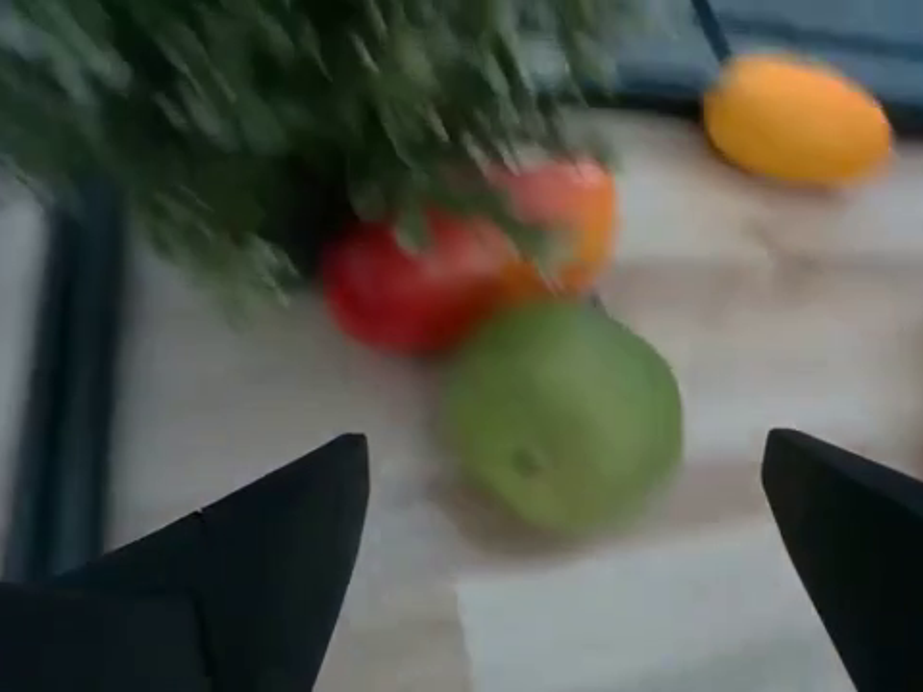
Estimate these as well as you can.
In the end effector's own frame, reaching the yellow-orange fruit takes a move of 14 cm right, 6 cm up and 24 cm forward.
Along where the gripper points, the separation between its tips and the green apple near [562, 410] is 7 cm.
